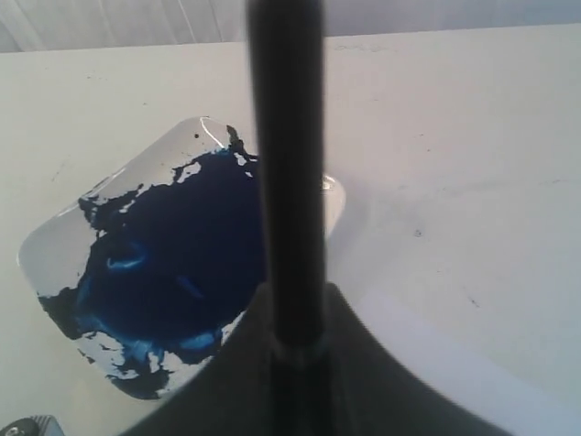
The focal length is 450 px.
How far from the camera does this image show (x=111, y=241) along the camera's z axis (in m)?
0.425

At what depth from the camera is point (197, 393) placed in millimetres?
76

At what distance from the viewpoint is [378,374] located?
7.9 centimetres

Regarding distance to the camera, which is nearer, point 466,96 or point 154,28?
point 466,96

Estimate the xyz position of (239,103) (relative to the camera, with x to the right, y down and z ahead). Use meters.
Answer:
(-0.062, -0.139, 0.544)

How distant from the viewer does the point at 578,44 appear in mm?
502

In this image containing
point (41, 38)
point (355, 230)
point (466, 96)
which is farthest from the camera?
point (41, 38)

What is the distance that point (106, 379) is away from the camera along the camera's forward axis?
343 millimetres

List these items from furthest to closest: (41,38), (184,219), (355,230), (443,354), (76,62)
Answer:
(41,38), (76,62), (184,219), (355,230), (443,354)

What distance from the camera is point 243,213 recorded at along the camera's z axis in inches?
16.49

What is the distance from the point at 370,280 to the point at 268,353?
275 mm

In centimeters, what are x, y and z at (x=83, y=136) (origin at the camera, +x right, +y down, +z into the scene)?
(-25.3, -10.1, 55.3)

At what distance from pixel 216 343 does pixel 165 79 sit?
0.404m

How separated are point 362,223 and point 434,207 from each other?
64 mm

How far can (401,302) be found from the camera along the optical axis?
1.129ft

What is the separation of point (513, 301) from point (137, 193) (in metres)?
0.352

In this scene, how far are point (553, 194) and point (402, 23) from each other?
0.357 metres

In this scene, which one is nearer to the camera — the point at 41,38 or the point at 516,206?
the point at 516,206

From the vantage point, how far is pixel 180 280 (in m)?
0.385

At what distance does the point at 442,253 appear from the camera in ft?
1.196

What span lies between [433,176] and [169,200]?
0.255 meters

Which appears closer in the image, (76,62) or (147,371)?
(147,371)

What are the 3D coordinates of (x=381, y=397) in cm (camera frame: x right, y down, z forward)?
(1.4, 2.8, 7.2)
